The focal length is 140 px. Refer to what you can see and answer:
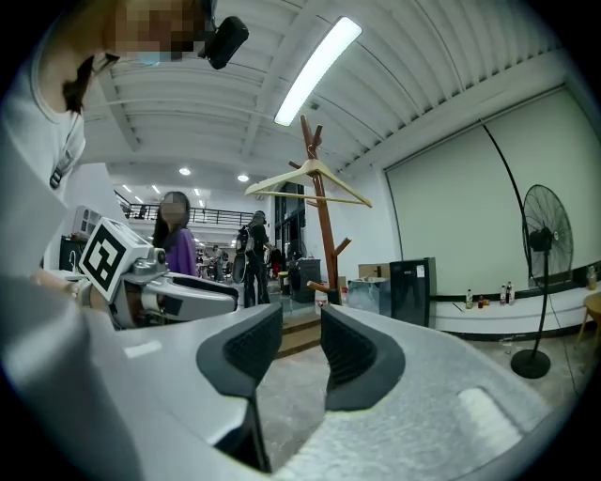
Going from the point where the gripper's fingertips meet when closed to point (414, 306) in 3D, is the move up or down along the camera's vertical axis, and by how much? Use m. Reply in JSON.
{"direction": "down", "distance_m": 0.564}

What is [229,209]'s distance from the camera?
613.0 centimetres

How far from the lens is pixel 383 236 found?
200.1cm

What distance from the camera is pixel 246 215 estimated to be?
644.5 centimetres

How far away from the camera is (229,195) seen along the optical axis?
616.8 centimetres

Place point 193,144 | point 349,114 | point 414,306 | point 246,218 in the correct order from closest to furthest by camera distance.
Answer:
point 414,306 < point 349,114 < point 193,144 < point 246,218

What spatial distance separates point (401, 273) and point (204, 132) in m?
2.961

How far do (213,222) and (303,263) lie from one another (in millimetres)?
5504

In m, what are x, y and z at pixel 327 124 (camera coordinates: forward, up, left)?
(1.622, 1.527, -0.349)

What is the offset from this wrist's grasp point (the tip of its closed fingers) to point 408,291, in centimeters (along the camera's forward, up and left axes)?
(97.0, -44.0, -97.4)

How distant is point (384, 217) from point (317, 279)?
1.670 metres

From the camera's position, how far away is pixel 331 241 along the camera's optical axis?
0.429m

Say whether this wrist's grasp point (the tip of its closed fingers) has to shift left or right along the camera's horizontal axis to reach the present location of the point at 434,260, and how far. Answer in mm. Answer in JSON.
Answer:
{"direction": "right", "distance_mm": 1339}

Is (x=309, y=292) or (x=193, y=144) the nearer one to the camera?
(x=193, y=144)

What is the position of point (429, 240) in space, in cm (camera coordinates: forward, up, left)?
(153.6, -3.5, -171.5)

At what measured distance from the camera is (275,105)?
50.23 inches

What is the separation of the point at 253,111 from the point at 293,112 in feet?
1.505

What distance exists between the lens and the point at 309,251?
12.197ft

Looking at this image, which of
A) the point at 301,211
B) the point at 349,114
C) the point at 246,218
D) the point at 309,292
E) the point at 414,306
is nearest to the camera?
the point at 414,306

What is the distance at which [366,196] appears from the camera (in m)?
2.279

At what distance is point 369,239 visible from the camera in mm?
2219

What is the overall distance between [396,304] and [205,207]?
7.470 metres

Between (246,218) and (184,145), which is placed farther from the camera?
(246,218)

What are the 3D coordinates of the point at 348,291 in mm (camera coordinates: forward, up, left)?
(1883, -764, -666)

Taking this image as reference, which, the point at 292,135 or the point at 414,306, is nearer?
the point at 414,306

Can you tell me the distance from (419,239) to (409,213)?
0.397 metres

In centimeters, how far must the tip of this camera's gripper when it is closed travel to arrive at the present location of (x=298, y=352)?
184.1
